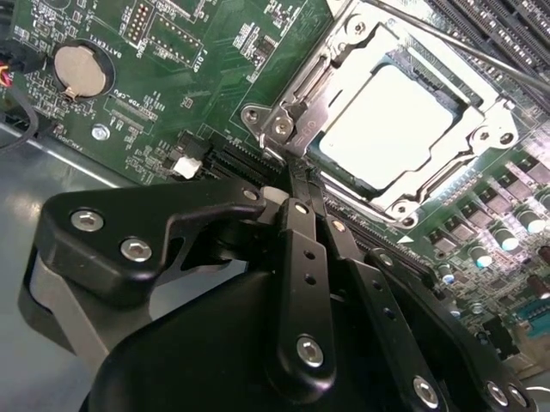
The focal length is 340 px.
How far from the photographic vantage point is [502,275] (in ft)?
0.62

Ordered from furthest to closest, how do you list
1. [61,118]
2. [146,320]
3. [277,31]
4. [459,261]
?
[459,261], [61,118], [277,31], [146,320]

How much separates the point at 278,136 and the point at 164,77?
0.05 m

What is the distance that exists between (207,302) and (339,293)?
4.2cm

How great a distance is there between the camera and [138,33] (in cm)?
13.0

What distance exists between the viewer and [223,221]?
10.5 centimetres

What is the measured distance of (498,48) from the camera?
124 mm

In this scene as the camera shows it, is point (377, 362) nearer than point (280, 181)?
Yes

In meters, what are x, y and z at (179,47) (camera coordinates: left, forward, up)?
(0.037, 0.132, 0.061)

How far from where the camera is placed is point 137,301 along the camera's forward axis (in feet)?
0.23

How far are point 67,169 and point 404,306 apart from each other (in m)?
0.15

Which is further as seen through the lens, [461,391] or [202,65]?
[202,65]

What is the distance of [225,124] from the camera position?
14.9cm

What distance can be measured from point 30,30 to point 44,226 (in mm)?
109

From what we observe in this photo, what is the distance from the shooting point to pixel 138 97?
0.14m

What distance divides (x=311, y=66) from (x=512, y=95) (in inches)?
3.22

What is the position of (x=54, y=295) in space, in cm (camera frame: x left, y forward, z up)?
(4.5, 6.9, -1.9)

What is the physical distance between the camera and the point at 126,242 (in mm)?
70

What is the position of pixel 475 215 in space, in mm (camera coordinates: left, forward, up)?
(-96, 160, -5)

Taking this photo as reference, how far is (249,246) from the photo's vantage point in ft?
0.37

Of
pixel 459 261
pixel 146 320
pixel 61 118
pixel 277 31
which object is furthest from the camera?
pixel 459 261
